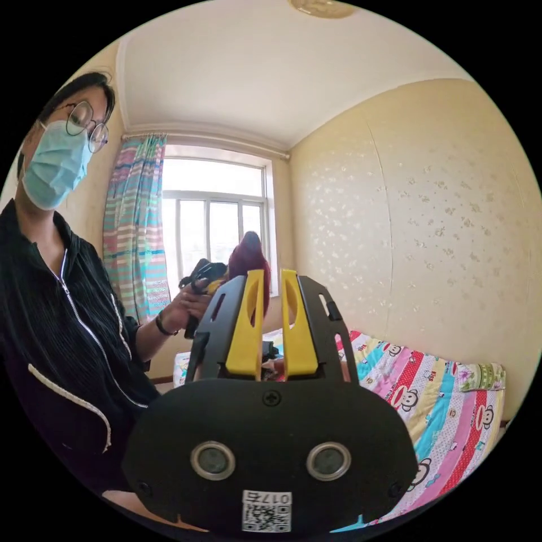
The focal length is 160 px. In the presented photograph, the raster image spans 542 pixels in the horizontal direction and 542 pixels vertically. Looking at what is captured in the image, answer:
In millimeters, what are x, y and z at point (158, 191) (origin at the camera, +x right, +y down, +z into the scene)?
(-1187, -897, 1268)

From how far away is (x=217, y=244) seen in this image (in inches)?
74.05

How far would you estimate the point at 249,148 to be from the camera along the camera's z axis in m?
1.69

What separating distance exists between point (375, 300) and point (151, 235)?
2.23m

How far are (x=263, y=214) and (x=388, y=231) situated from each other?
1617 mm

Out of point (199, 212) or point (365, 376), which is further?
point (199, 212)

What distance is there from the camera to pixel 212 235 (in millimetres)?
1851

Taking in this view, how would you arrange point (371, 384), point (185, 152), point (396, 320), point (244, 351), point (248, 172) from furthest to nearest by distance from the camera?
point (248, 172), point (185, 152), point (396, 320), point (371, 384), point (244, 351)

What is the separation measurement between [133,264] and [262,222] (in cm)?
168.9

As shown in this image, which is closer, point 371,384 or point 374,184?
point 371,384

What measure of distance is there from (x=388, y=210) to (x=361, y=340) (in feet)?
3.79

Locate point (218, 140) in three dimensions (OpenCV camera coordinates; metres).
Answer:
(-0.668, -1.710, 1.492)

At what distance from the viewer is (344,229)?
1.46m

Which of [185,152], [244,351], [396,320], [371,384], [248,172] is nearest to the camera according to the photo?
[244,351]

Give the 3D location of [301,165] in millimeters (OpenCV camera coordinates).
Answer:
(403, -1475, 1786)

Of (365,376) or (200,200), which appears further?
(200,200)

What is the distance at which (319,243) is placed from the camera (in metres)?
1.77

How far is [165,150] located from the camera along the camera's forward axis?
1320 millimetres

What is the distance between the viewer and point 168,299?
143.8 cm

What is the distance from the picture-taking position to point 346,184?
4.330 feet

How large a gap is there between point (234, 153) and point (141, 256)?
1.66m

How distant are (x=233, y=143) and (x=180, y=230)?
131.2cm

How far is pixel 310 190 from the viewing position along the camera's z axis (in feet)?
5.76
